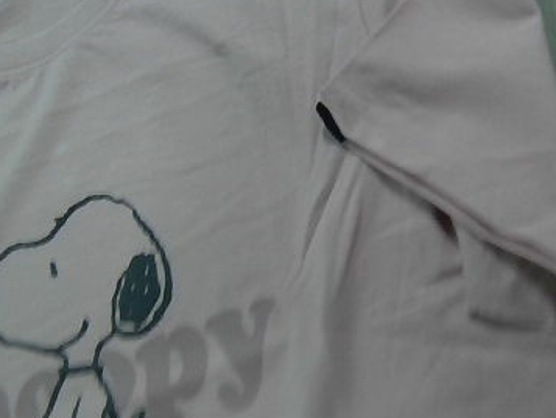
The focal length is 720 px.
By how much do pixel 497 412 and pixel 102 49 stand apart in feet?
0.90

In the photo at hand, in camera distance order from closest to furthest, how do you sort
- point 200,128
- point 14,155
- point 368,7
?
1. point 368,7
2. point 200,128
3. point 14,155

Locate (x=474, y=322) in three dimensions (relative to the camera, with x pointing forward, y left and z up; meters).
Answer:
(0.284, -0.079, -0.046)

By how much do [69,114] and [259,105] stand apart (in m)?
0.11

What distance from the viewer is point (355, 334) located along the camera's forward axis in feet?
0.99

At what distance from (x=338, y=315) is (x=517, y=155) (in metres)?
0.10

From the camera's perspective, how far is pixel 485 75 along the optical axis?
0.988 feet

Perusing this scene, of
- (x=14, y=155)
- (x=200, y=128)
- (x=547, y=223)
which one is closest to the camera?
(x=547, y=223)

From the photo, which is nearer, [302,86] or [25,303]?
[302,86]

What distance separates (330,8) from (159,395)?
197 millimetres

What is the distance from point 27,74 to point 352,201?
21.0 cm

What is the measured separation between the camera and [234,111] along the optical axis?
35.4cm

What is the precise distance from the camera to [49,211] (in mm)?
388

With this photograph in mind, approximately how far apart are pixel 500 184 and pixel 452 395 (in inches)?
3.42

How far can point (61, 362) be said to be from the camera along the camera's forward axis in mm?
363

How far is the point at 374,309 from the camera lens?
302 millimetres

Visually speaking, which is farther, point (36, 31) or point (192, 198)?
point (36, 31)

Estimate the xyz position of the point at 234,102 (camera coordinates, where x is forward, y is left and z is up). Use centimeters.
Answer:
(35.6, 2.1, 5.2)

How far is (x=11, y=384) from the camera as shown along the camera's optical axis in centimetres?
37.2

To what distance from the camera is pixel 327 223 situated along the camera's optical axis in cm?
32.0

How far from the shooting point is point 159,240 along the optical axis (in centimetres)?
35.6

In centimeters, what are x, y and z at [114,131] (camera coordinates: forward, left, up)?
(38.2, 8.3, 4.0)

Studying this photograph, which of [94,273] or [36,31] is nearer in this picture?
[94,273]
